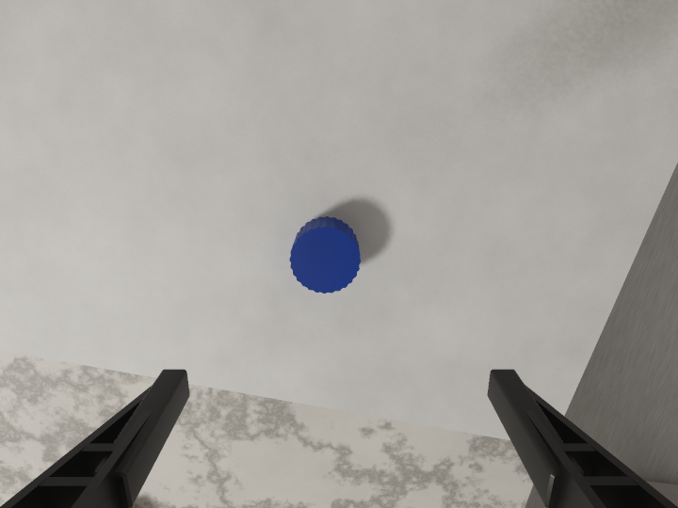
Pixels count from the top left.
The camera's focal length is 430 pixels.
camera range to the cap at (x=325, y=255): 10 in
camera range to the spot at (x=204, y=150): 10 in
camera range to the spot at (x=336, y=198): 10 in
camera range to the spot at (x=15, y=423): 12 in
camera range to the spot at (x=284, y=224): 10 in
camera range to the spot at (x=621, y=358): 41 in
